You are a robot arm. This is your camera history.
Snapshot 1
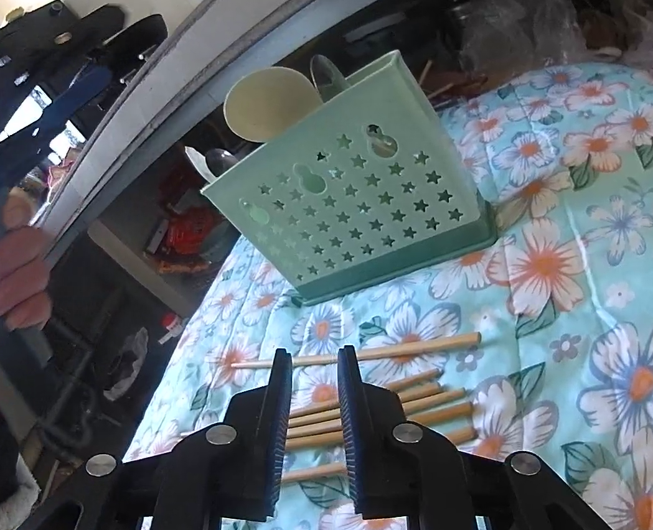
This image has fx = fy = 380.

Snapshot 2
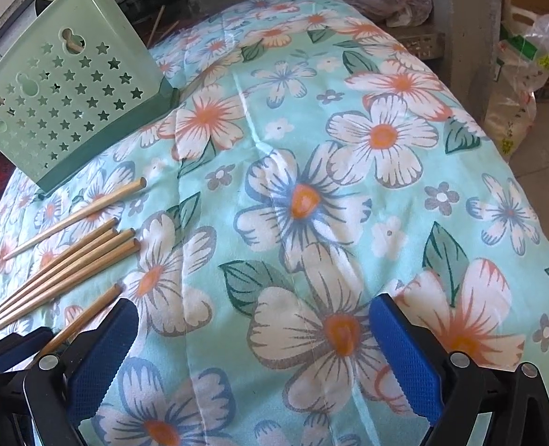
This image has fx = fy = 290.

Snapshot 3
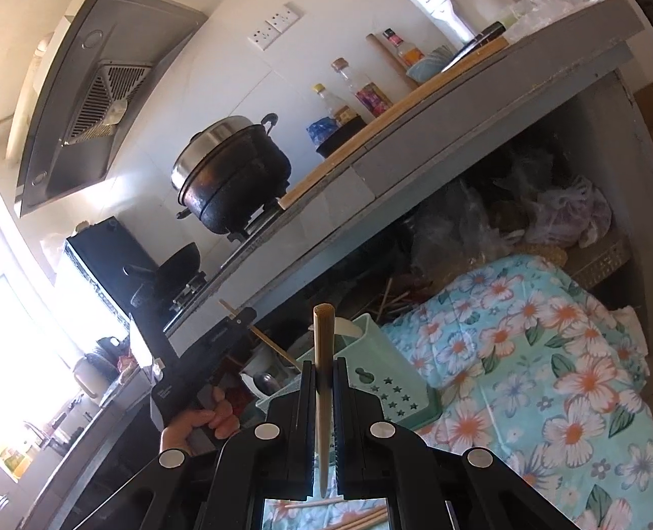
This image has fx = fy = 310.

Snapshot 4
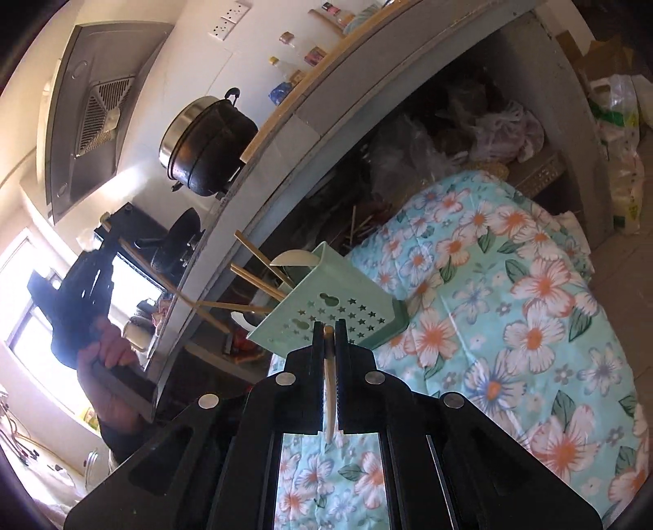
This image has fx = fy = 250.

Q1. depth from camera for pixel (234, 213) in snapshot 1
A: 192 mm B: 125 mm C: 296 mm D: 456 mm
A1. C

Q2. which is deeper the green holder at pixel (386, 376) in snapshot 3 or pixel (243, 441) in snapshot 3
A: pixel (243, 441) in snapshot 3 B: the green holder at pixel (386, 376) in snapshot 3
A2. B

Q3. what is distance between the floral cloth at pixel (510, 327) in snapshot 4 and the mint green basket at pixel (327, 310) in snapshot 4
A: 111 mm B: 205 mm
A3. B

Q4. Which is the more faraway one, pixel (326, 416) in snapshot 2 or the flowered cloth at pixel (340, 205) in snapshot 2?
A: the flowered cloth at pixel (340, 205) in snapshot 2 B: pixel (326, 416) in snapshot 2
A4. A

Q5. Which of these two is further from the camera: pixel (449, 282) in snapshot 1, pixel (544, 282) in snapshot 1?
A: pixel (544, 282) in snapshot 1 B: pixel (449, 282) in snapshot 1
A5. B

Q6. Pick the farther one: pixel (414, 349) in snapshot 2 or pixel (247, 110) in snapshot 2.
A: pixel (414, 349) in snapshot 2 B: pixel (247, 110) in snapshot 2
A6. B

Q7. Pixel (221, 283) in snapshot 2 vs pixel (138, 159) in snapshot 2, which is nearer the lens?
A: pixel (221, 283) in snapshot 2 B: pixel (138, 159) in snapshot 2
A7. A

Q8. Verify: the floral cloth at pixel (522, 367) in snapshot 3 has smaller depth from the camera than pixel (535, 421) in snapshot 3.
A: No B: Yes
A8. A

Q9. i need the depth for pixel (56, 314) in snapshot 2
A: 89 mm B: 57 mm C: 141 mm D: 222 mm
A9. C

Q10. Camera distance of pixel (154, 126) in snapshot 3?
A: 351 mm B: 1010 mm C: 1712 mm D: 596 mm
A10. B

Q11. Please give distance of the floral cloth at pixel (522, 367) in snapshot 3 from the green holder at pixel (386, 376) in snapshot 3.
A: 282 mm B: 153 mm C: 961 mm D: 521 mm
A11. B

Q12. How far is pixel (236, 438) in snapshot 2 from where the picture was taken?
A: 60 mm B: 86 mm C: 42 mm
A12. B

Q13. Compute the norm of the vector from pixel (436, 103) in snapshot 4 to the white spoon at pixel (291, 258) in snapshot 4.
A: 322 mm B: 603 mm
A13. B

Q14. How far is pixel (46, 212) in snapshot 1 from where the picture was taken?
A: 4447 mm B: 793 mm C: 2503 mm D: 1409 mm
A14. B

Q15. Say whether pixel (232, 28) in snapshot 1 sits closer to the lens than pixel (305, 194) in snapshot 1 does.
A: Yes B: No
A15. B

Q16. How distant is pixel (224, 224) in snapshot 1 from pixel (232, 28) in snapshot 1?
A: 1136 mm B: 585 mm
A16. B

